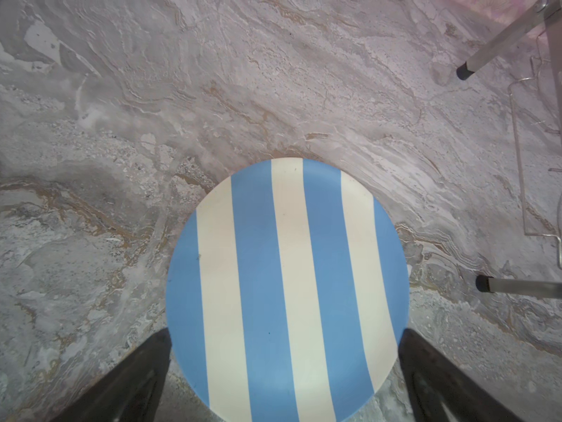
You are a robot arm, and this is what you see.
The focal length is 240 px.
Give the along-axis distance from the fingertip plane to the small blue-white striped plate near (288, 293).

0.086 meters.

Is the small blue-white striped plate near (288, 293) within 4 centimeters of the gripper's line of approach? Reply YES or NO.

NO.

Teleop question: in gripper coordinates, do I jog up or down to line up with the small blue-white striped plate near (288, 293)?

Down.

